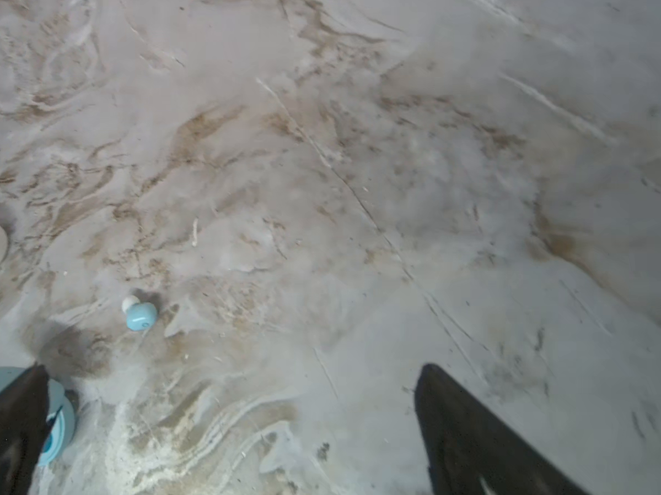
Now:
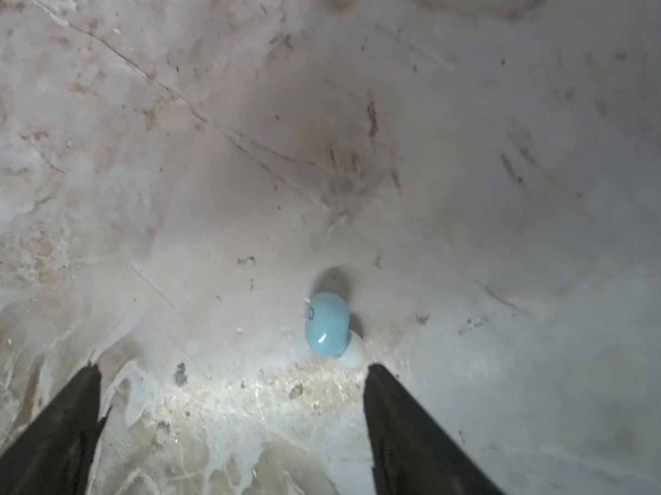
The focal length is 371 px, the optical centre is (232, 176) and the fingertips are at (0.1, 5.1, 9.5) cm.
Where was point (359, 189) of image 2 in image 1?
[515, 382]
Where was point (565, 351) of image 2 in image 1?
out of view
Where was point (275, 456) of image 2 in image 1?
out of view
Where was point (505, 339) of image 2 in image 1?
out of view
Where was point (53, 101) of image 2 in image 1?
[298, 209]
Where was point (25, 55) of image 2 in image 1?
[289, 170]
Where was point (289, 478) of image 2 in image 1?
out of view
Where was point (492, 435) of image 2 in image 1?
out of view
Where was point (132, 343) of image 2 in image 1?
[291, 408]
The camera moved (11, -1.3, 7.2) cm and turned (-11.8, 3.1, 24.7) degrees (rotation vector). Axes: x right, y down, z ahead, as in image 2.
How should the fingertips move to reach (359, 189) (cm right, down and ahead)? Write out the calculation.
In image 1: (515, 382)
Lens distortion: small
With the camera's turn undone = (515, 382) rotated by (11.8, -3.1, -24.7) degrees = (510, 171)
Parallax in x = 510 − 359 = 151 px
Pixels from centre = 510 − 232 = 278 px
Depth = (focal length × move right − pixels from centre × move ahead) ÷ parallax = (371 × 11 − 278 × 7.2) ÷ 151 = (4081 − 2001.6) ÷ 151 = 2079.4 ÷ 151 = 13.8 cm
Right of the camera = (x − centre x) × depth ÷ focal length = (359 − 232) × 13.8 ÷ 371 = 4.7 cm
Down from the camera = (y − centre y) × depth ÷ focal length = (189 − 176) × 13.8 ÷ 371 = 0.5 cm
From the fingertips = (right, down, depth) − fingertips = (4.7, 0.5, 13.8) − (0.1, 5.1, 9.5) = (4.6, -4.6, 4.3) cm
Would closing now pinch that exact spot? no
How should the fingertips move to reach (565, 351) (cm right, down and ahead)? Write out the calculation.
In image 1: out of view, so can't triangulate
Depth by eye ≈ 12.4 cm
Right of the camera ≈ 11.2 cm
Down from the camera ≈ 5.5 cm
From the fingertips = (right, down, depth) − fingertips = (11.2, 5.5, 12.4) − (0.1, 5.1, 9.5) = (11.1, 0.4, 2.9) cm
Would closing now pinch that exact spot? no
